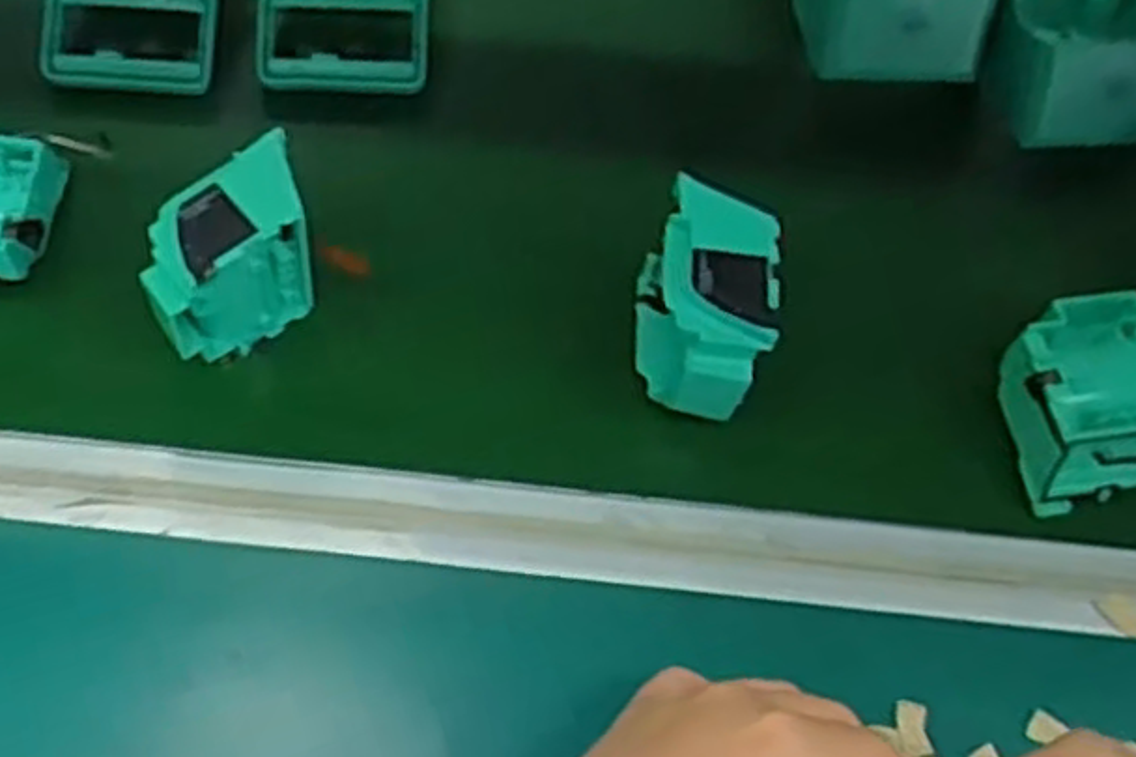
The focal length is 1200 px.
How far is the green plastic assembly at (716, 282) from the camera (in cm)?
47.7
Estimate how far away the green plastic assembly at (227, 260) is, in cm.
48.8
